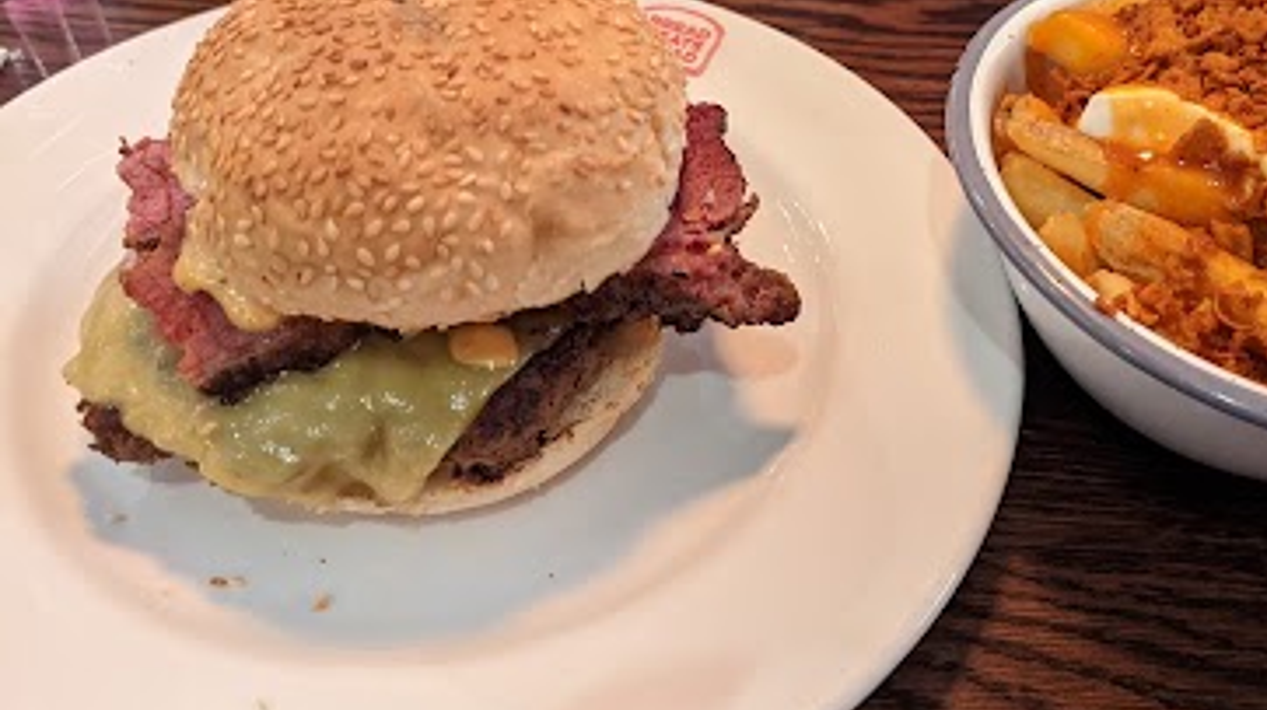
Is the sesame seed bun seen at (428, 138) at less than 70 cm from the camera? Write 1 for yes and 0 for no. 1
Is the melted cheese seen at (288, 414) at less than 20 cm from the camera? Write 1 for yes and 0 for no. 0
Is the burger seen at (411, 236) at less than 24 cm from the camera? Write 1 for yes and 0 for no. 0
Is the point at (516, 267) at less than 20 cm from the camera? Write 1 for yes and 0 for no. 0
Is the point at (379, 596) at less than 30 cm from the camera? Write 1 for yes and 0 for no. 0
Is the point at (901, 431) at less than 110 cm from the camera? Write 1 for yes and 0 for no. 1
